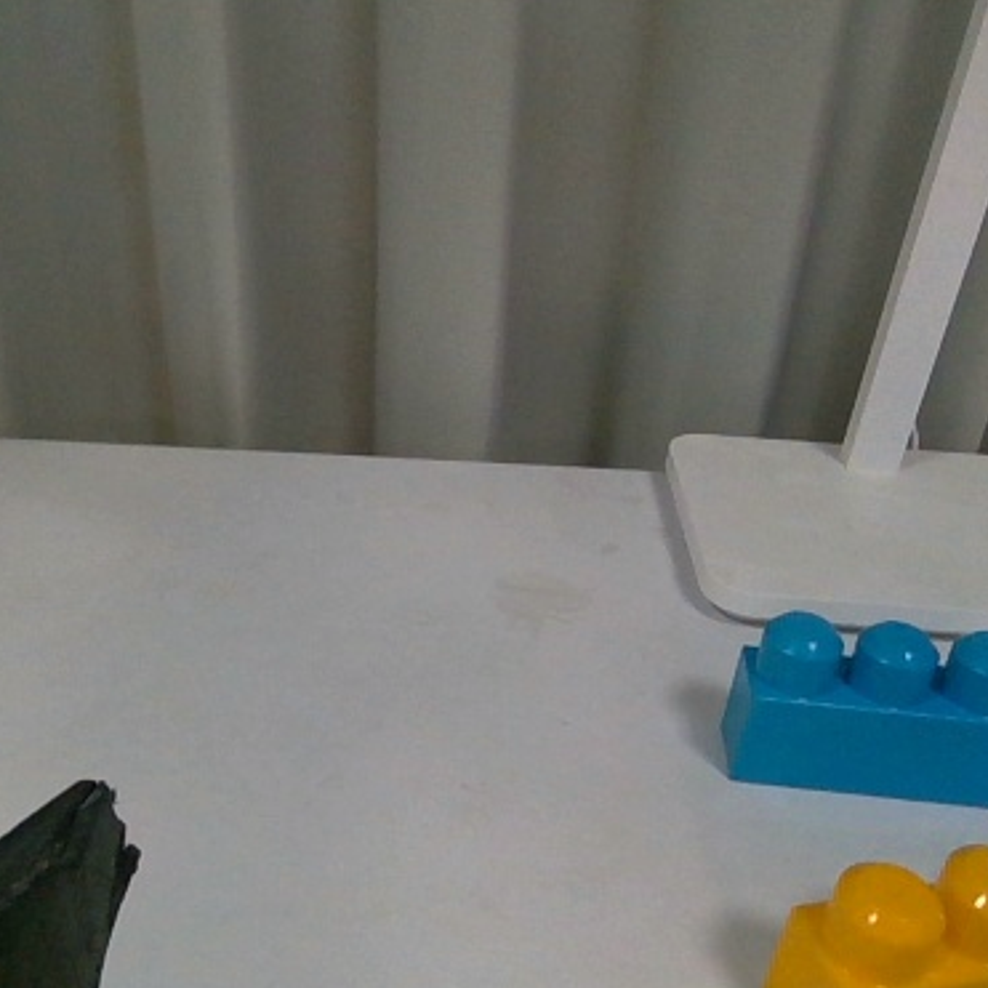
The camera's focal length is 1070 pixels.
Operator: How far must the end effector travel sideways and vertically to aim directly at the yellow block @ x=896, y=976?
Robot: Right 98 mm / down 134 mm
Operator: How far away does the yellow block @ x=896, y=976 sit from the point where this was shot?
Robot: About 255 mm
